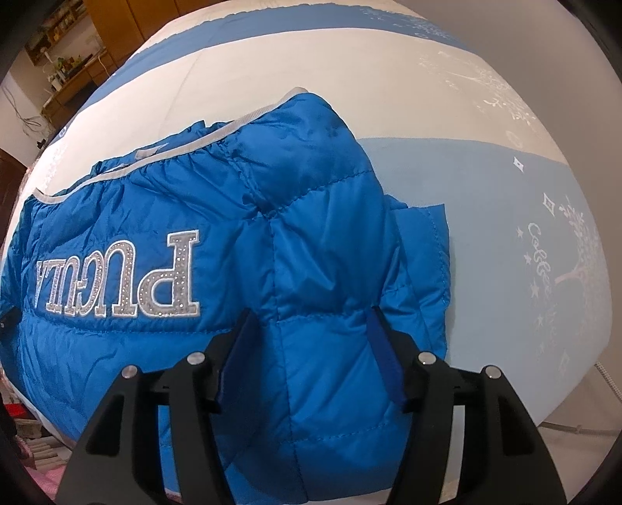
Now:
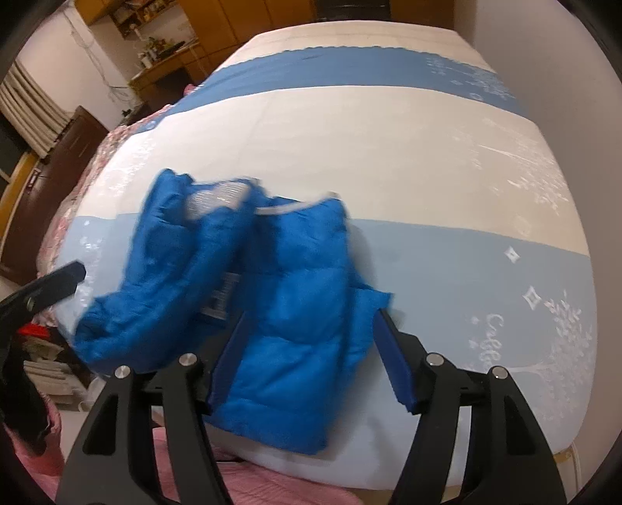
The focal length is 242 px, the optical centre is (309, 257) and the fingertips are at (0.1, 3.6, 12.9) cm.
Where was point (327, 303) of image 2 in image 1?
[372, 229]
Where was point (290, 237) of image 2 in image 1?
[266, 153]
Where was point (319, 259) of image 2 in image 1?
[330, 167]
